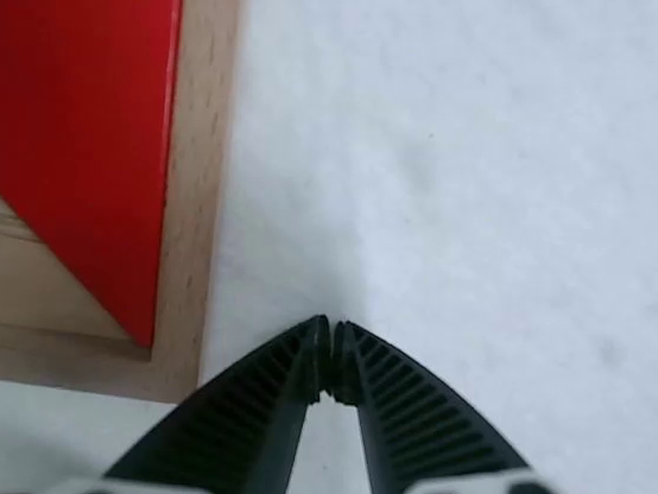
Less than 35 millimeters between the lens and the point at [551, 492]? no
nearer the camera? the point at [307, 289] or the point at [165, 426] the point at [165, 426]
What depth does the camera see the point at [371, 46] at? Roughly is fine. roughly 106 millimeters
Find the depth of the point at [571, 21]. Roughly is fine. roughly 104 millimeters
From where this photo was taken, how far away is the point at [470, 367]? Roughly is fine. roughly 135 millimeters
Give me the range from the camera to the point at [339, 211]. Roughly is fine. roughly 118 millimeters
